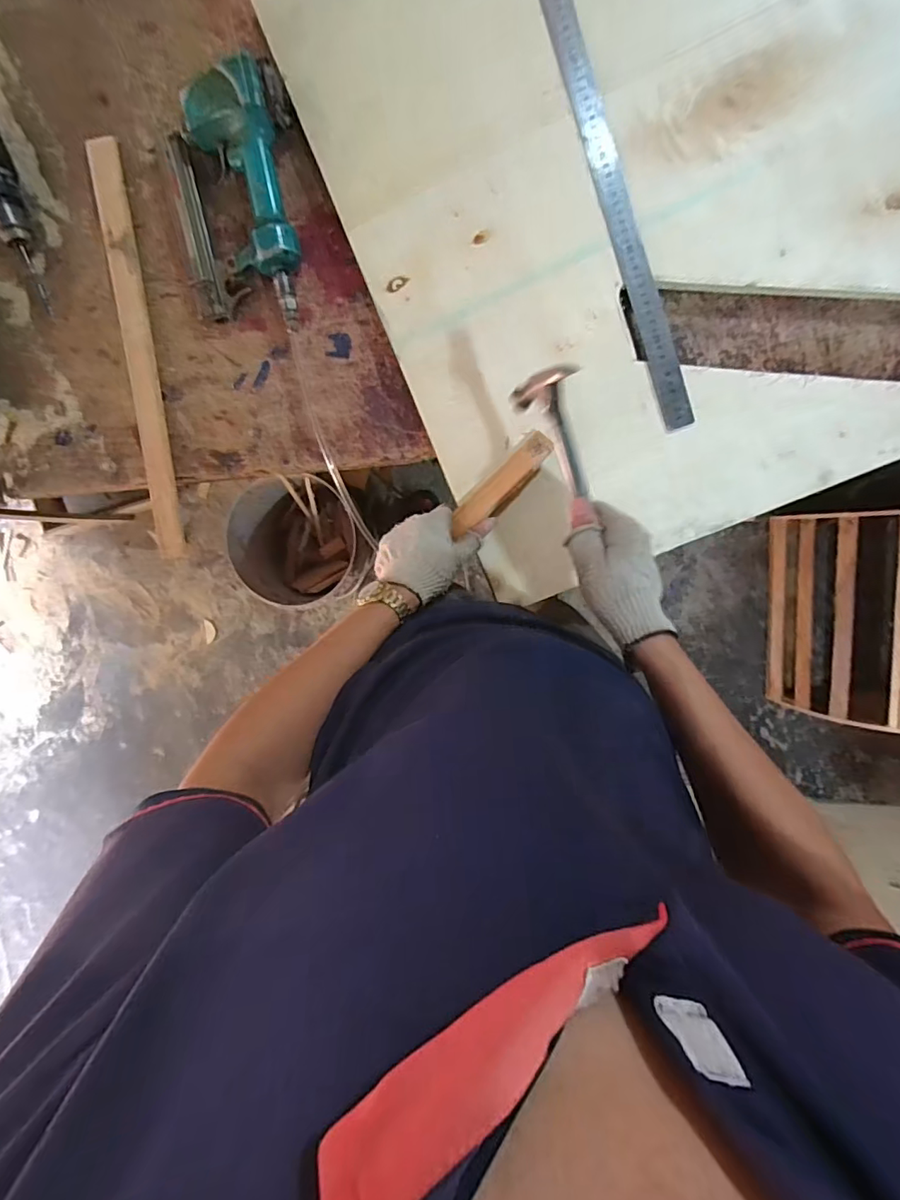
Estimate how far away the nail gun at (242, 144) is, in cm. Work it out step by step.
Edge pixels: (209, 67), (228, 321)
Physical size: about 27.7 cm
Apparent size = sqrt((228 - 209)^2 + (321 - 67)^2) = 255 px
Focal length: about 520 px
Depth = focal length * physical size / apparent size = 520 * 27.7 / 255 = 56.5 cm
